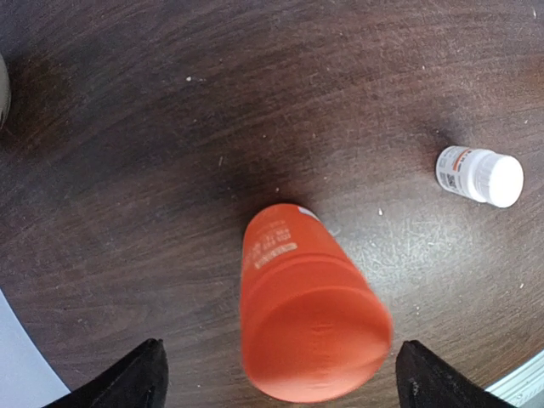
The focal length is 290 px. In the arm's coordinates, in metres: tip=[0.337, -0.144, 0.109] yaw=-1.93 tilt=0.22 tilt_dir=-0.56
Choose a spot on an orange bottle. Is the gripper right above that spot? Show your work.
Orange bottle: at (318, 329)
Where the gripper would land: (283, 360)
Error right in the image ≈ 0.010 m
Error up in the image ≈ 0.022 m
Image right, in the arm's axes = (cos(yaw), sin(yaw)) = (cos(-1.93), sin(-1.93)) = (-0.352, -0.936)
Image up, in the arm's axes = (-sin(yaw), cos(yaw)) = (0.936, -0.352)
Move = error right × image right + error up × image up = 0.010 × (-0.352, -0.936) + 0.022 × (0.936, -0.352) = (0.017, -0.017) m
Goal = tip + move = (0.337, -0.144) + (0.017, -0.017) = (0.354, -0.161) m
Distance to move = √(0.017² + (-0.017)²) = 0.024 m
Lined up (within 0.02 m)? 0.024 ≥ 0.02, so no
